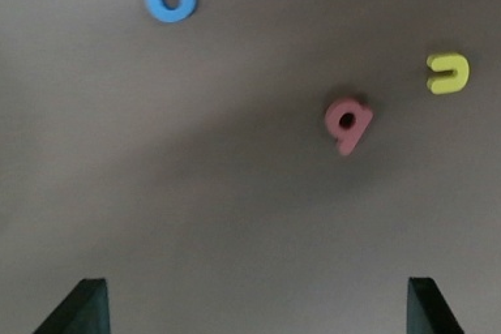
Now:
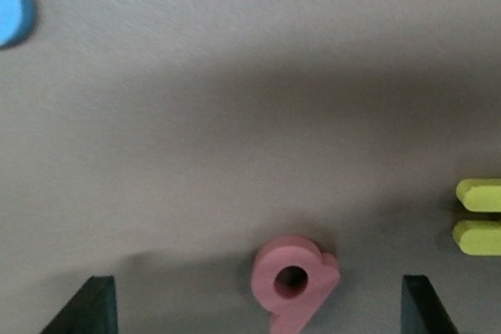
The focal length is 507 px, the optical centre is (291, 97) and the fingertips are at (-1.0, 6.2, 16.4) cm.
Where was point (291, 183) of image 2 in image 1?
[341, 69]
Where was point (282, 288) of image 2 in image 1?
[342, 125]
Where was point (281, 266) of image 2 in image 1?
[341, 114]
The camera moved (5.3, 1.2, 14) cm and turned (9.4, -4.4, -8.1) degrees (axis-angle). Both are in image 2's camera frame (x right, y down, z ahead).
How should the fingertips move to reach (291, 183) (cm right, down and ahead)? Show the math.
In image 1: (341, 69)
Lens distortion: small
Without the rotation = (341, 69) rotated by (-9.4, 4.4, 8.1) degrees = (379, 163)
Shift in x = 379 - 291 = 88 px
Pixels from centre = 379 - 291 = 88 px
Depth = (focal length * move right - pixels from centre * move ahead) / shift = (507 * 5.3 - 88 * 14) / 88 = (2687.1 - 1232) / 88 = 1455.1 / 88 = 16.5 cm
Right of the camera = (x - centre x) * depth / focal length = (291 - 291) * 16.5 / 507 = 0.0 cm
Down from the camera = (y - centre y) * depth / focal length = (183 - 97) * 16.5 / 507 = 2.8 cm
From the fingertips = (right, down, depth) - fingertips = (0.0, 2.8, 16.5) - (-1.0, 6.2, 16.4) = (1.0, -3.4, 0.1) cm
Between the fingers? no
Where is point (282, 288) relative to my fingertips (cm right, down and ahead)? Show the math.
In image 1: (342, 125)
Lens distortion: small
Without the rotation = (342, 125) rotated by (-9.4, 4.4, 8.1) degrees = (373, 221)
Shift in x = 373 - 282 = 91 px
Pixels from centre = 373 - 291 = 82 px
Depth = (focal length * move right - pixels from centre * move ahead) / shift = (507 * 5.3 - 82 * 14) / 91 = (2687.1 - 1148) / 91 = 1539.1 / 91 = 16.9 cm
Right of the camera = (x - centre x) * depth / focal length = (282 - 291) * 16.9 / 507 = -0.3 cm
Down from the camera = (y - centre y) * depth / focal length = (288 - 97) * 16.9 / 507 = 6.4 cm
From the fingertips = (right, down, depth) - fingertips = (-0.3, 6.4, 16.9) - (-1.0, 6.2, 16.4) = (0.7, 0.2, 0.5) cm
Between the fingers? yes
